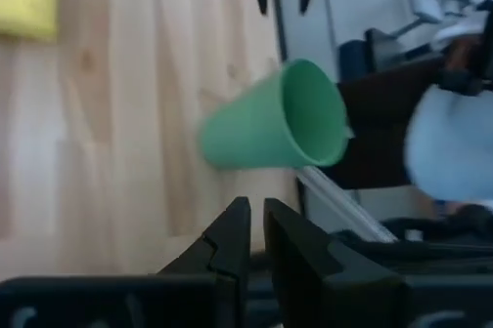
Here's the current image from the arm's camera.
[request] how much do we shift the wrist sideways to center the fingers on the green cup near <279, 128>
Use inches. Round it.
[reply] 1 right
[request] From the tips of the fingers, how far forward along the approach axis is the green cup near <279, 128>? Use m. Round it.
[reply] 0.12
